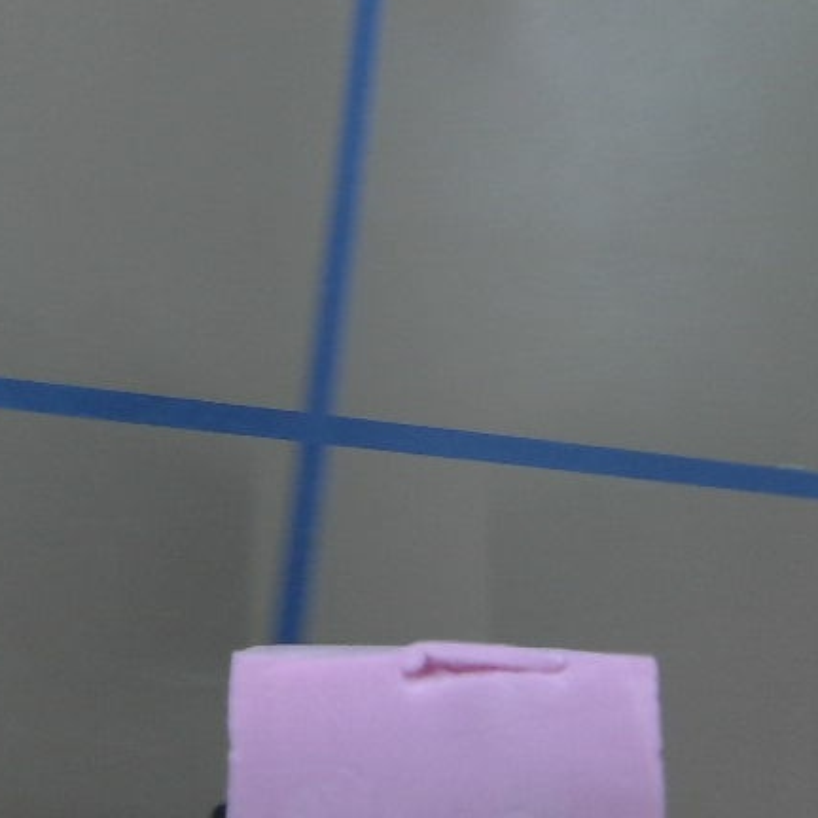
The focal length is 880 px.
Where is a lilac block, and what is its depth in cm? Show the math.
Location: (432, 728)
Edge pixels: (231, 729), (659, 729)
Span in pixels = 659 - 231 = 428 px
True span ~ 6.9 cm
Depth = focal length * true span / span in pixels = 880 * 6.9 / 428 = 14.2 cm
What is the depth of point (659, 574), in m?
0.282
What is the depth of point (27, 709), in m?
0.242
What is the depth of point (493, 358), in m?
0.294
